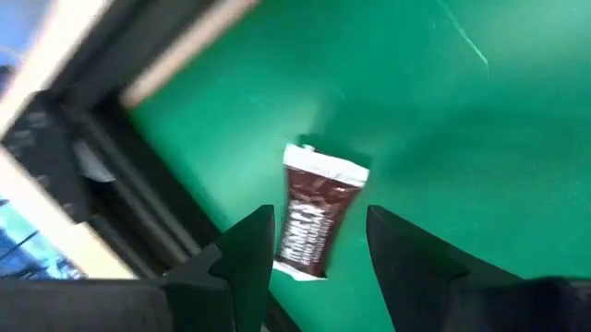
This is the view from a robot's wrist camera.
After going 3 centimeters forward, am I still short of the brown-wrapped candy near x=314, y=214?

No

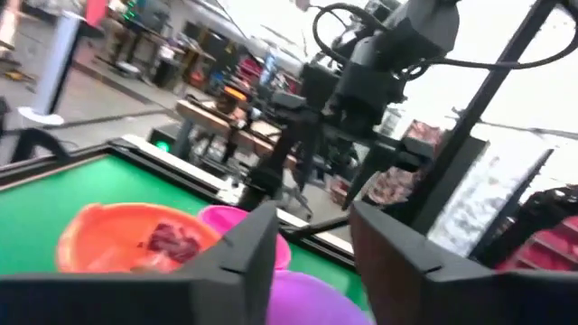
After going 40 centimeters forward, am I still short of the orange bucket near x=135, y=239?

No

